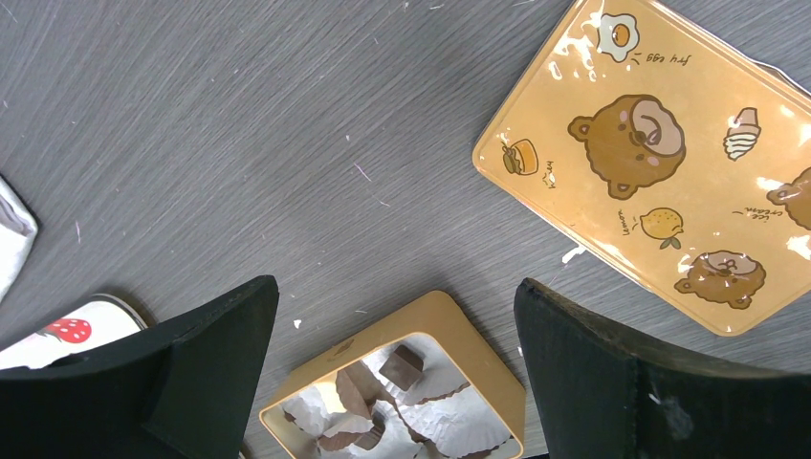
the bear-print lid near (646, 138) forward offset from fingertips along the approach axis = 9.3 centimeters
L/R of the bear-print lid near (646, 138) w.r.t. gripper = Right
